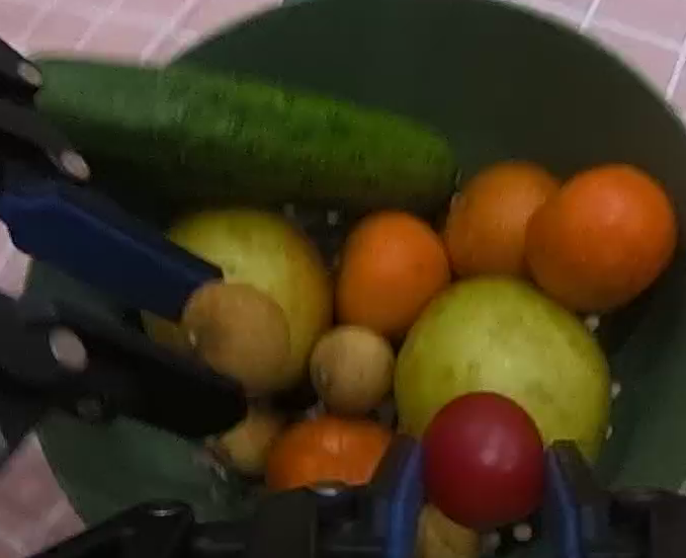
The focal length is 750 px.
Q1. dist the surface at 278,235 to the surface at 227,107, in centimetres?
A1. roughly 4.4 centimetres

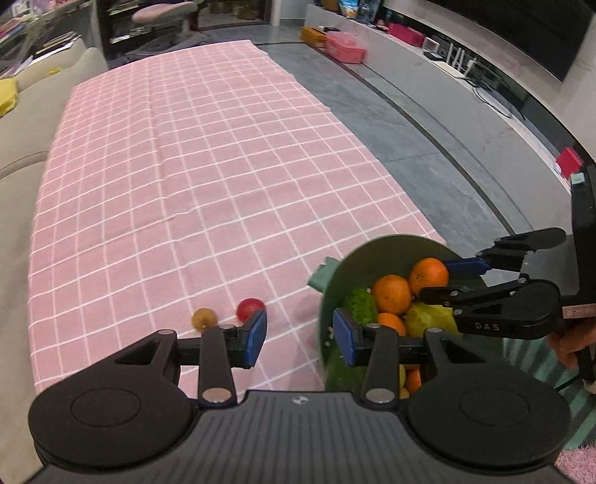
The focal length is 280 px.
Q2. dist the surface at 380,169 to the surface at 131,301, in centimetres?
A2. roughly 41.9 centimetres

